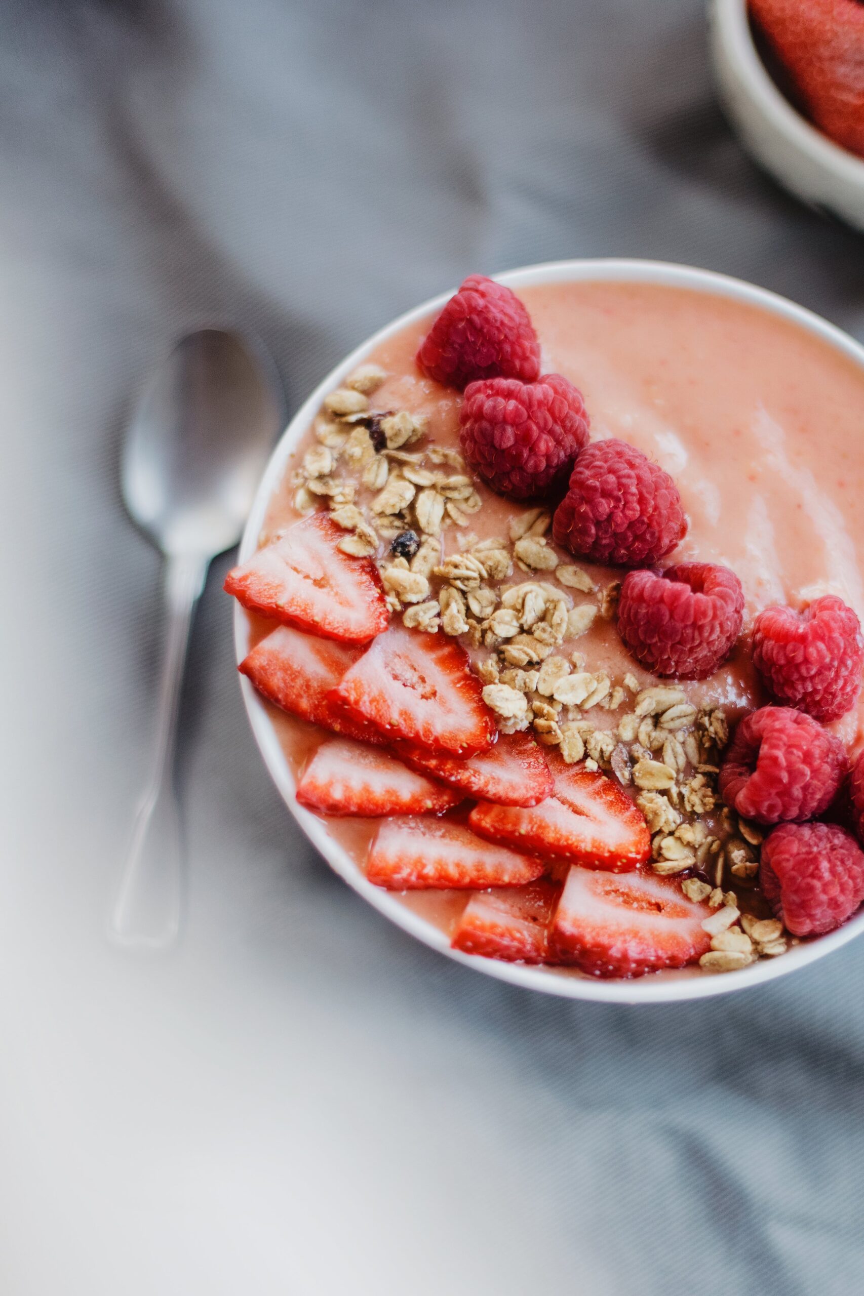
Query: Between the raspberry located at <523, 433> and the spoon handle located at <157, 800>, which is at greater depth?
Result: The spoon handle
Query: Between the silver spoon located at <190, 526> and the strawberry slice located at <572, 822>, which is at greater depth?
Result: The silver spoon
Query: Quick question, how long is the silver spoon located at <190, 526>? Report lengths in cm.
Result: 14 cm
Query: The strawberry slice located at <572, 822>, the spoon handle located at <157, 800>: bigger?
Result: The spoon handle
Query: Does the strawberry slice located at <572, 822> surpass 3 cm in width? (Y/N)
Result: N
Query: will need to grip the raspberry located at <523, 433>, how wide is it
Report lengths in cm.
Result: 2 cm
